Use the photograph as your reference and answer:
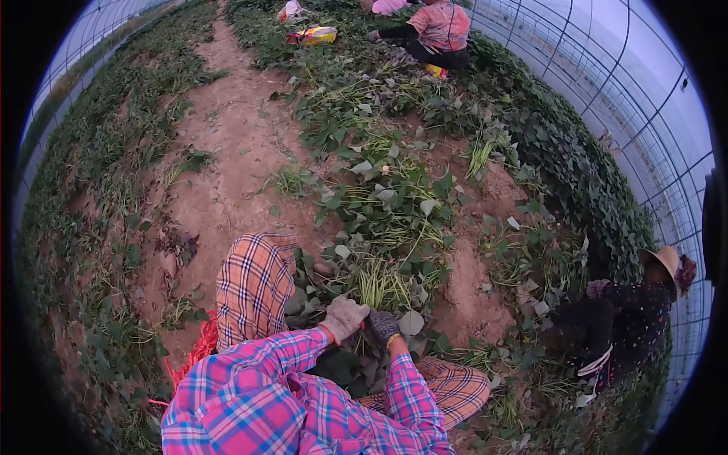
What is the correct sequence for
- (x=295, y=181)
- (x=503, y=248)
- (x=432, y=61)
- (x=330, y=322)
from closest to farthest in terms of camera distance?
1. (x=330, y=322)
2. (x=503, y=248)
3. (x=295, y=181)
4. (x=432, y=61)

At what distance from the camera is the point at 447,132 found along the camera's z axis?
1107 mm

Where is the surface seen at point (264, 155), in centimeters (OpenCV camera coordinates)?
(-49.9, -34.8, 101.1)

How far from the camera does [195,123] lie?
3.378 ft

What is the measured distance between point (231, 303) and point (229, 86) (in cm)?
169.4

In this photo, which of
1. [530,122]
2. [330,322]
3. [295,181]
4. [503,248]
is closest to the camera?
[330,322]

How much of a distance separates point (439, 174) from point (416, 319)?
82.5 cm

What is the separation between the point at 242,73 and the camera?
4.462 feet

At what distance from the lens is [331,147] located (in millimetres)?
1010

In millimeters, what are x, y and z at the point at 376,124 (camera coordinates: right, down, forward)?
(45, -496, 1046)

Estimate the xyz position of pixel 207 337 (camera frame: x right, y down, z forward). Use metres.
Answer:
(-0.401, 0.276, 0.432)

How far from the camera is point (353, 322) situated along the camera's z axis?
517 mm

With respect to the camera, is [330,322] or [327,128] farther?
[327,128]

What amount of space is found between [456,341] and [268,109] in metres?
1.595

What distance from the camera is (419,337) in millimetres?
733

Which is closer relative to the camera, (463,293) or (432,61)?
(463,293)

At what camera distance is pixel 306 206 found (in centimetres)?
97.0

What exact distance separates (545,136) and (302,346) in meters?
1.670

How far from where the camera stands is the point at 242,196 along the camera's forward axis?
0.887 meters

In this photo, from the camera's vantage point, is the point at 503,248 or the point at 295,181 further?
the point at 295,181

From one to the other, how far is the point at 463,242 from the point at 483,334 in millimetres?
370

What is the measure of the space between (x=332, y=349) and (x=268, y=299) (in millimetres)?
225

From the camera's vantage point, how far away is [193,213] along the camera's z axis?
0.777 metres
